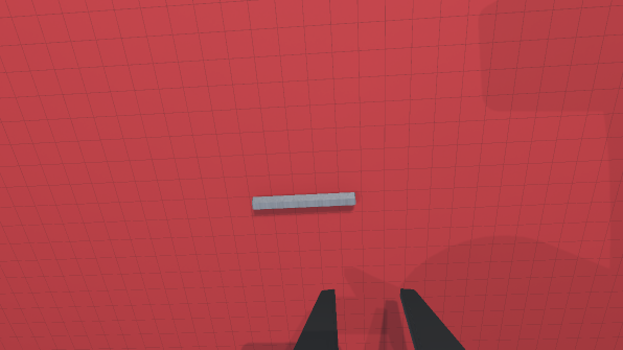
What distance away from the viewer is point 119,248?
178 mm

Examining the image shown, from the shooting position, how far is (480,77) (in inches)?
5.48

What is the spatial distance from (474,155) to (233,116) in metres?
0.095

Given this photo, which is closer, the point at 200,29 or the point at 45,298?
the point at 200,29

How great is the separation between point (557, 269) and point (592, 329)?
4.3 cm

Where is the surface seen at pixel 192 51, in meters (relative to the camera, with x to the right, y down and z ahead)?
(-0.043, -0.044, 0.140)

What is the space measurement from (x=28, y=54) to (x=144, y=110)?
44 millimetres

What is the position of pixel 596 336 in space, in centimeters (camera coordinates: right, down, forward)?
(13.8, 7.8, 18.6)

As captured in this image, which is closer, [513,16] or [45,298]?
[513,16]

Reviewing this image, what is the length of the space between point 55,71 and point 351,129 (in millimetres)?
112

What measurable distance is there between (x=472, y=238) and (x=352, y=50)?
3.74 inches

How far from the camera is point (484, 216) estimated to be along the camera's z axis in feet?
0.532

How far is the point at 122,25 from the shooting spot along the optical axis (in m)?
0.138

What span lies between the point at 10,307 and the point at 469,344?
8.94 inches

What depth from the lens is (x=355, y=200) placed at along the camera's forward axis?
16.2cm

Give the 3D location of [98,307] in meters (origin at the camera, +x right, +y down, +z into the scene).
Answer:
(-0.104, 0.065, 0.193)

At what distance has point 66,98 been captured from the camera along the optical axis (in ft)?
0.492

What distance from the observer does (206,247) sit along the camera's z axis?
175mm

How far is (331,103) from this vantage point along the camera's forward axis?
0.478 ft

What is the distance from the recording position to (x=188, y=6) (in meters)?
0.134
